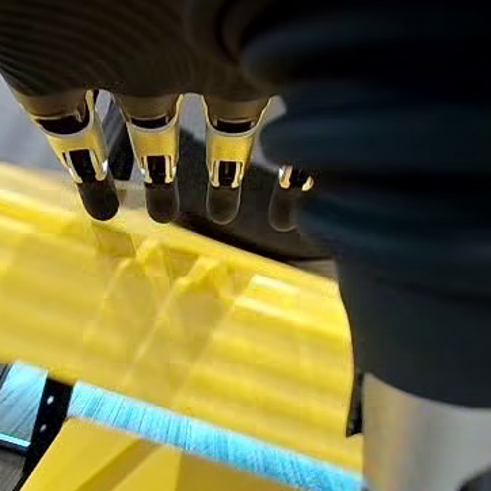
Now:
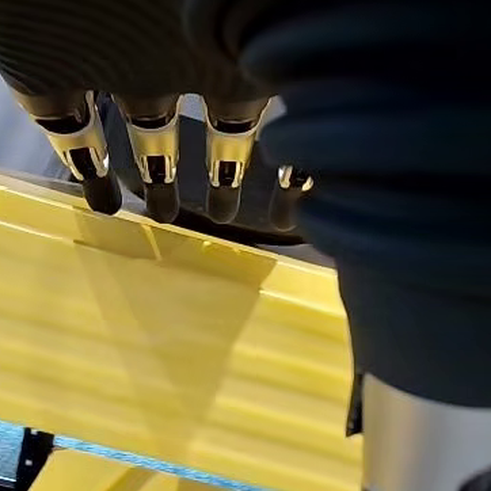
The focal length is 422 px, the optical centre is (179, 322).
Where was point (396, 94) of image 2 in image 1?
on the gripper
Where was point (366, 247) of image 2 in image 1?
on the gripper
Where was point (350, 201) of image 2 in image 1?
on the gripper
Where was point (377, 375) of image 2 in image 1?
on the gripper
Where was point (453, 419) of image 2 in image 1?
on the gripper
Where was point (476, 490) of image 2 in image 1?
on the gripper
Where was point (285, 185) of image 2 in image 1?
on the gripper
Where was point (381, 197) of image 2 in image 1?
on the gripper
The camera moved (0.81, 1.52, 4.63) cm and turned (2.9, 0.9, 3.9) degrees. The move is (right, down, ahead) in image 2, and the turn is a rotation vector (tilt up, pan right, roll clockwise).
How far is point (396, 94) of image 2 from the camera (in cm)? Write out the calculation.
Same point in image 1: it moves with the camera, so can't triangulate
Estimated depth ≈ 4.6 cm
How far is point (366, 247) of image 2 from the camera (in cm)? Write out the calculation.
Same point in image 1: it moves with the camera, so can't triangulate
Estimated depth ≈ 5.3 cm
